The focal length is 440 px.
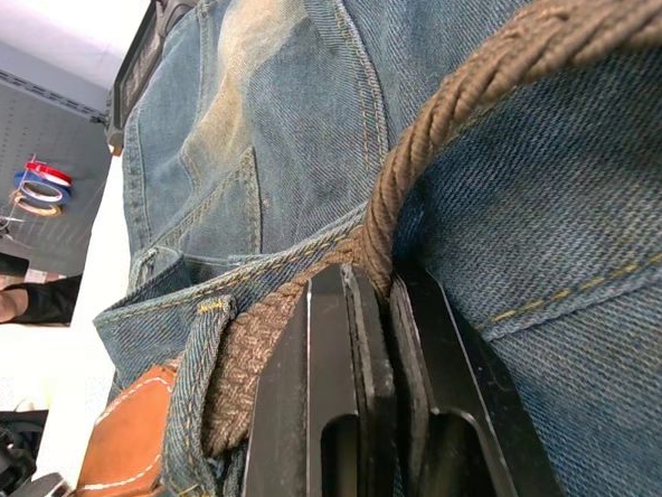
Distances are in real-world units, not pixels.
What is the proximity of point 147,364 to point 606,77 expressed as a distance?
153 millimetres

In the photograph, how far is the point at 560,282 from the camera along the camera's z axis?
0.077 metres

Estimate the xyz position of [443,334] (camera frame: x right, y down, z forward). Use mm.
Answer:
(18, 14, 69)

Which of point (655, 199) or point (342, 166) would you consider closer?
point (655, 199)

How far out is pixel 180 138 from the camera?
0.965 ft

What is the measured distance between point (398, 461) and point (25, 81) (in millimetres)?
884

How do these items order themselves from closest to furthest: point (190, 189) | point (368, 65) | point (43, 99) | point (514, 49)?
point (514, 49), point (368, 65), point (190, 189), point (43, 99)

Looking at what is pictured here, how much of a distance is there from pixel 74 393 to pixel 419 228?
1.653 ft

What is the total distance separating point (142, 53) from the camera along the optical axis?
0.458 metres

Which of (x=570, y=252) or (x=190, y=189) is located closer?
(x=570, y=252)

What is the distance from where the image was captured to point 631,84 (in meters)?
0.067

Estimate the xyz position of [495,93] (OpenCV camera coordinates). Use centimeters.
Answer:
(2.6, -2.5, 6.9)

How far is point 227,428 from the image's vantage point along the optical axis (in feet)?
0.299

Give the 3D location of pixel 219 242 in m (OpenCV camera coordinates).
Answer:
(-0.049, -0.003, 0.192)

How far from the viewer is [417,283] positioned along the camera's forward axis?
0.273 ft

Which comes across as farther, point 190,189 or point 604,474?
point 190,189

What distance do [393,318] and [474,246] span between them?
0.024 metres

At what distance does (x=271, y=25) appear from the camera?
19.0 centimetres

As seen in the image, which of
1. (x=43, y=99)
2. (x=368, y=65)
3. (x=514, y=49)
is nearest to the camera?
(x=514, y=49)

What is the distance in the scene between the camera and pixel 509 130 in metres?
0.079

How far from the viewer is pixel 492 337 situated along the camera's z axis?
0.273ft

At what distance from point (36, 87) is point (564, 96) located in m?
0.873

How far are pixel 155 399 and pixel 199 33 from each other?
0.305 m
